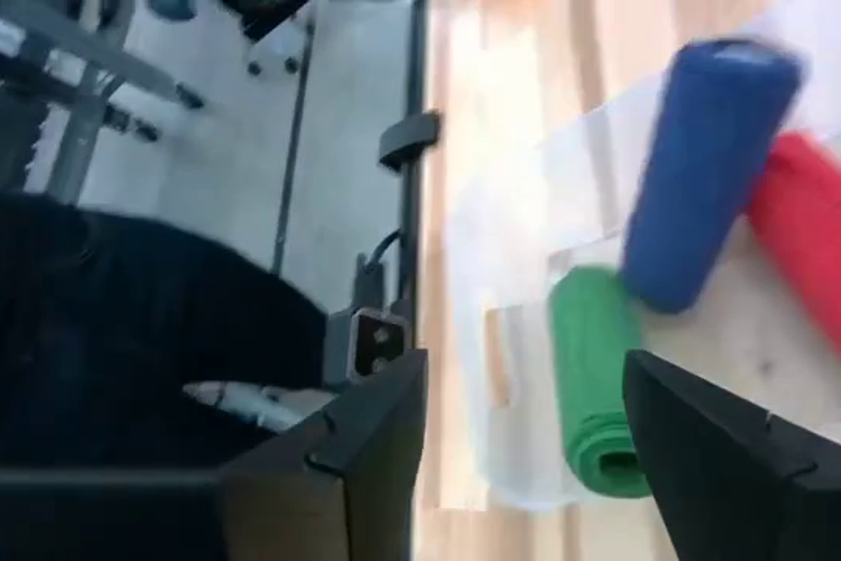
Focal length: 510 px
Seen in this image, does the blue roll located at [732, 84] lie right or left of the gripper?
Options: left | right
Answer: right
right or left: where does the blue roll located at [732, 84] have to go to get to the green roll located at [594, 321]?
Options: right | left
Answer: left
Which vertical direction in the frame gets the blue roll located at [732, 84] over to the green roll located at [594, 321]?
Options: down | up
Answer: down
moving the gripper 100 mm forward: do the fingertips end up short of the green roll located at [594, 321]?
Options: No | Yes
Answer: No
